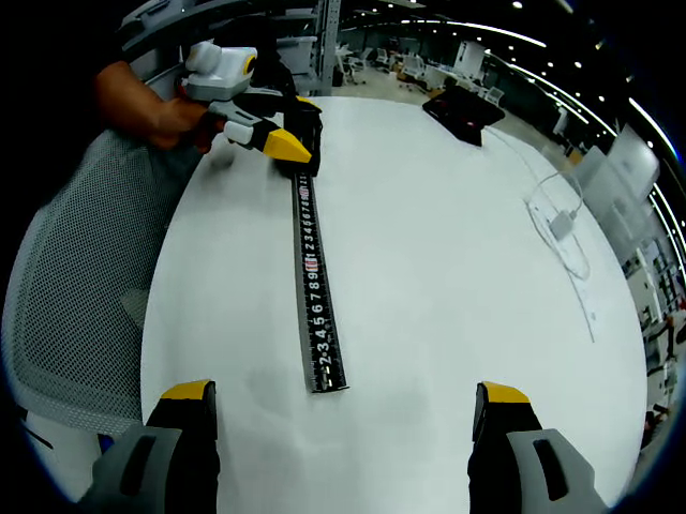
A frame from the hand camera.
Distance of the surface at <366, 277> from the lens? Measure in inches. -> Somewhere near 7.8 inches.
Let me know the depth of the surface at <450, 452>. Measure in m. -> 0.124 metres or so.
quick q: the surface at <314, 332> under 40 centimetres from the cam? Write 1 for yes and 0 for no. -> 1
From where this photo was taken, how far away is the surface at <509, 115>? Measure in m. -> I'd estimate 2.848 metres.
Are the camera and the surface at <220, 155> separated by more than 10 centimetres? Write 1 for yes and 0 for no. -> 1
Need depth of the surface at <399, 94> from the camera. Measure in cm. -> Maybe 247.1 centimetres.
